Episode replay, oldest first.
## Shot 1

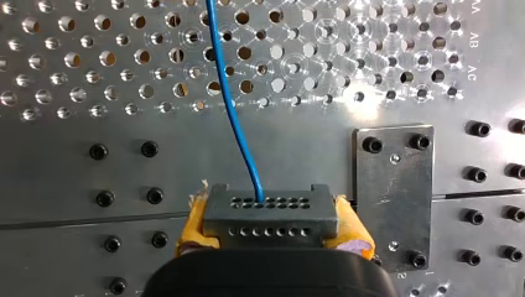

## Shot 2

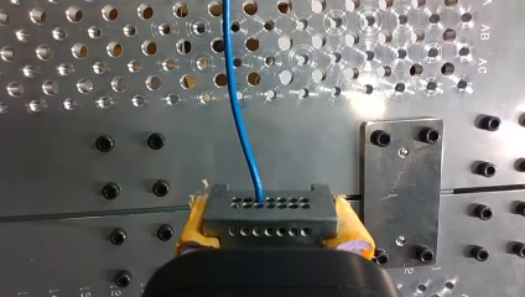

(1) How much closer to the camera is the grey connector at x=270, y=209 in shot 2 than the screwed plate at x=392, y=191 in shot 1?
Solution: 129 mm
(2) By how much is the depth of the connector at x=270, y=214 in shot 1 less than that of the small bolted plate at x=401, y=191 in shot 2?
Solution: 131 mm
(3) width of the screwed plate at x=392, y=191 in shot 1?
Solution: about 52 mm
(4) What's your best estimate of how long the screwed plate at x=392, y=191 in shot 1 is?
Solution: about 100 mm
